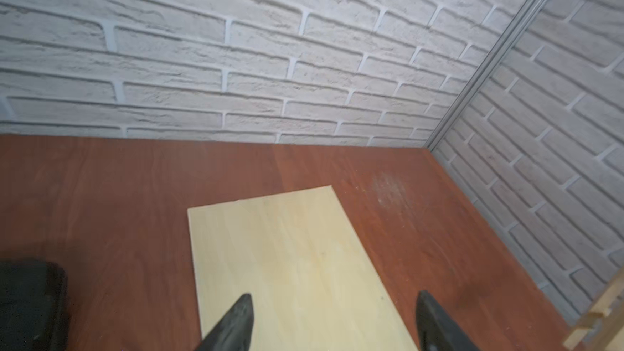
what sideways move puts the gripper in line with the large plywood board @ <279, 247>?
Left by 106 mm
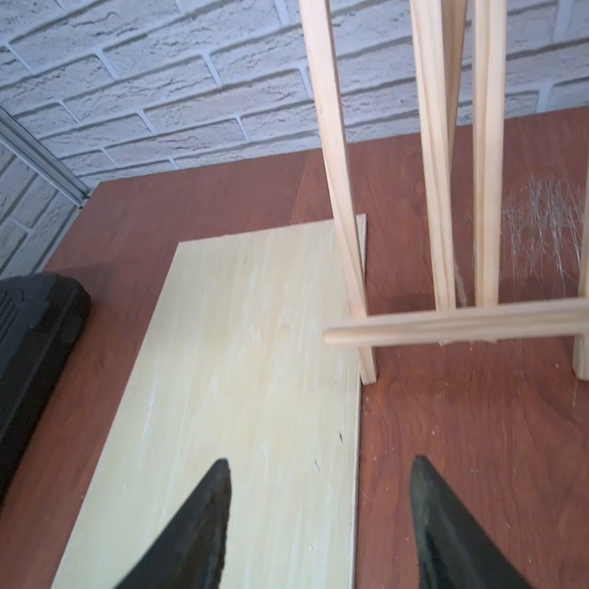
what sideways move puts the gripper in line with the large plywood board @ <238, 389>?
Left by 98 mm
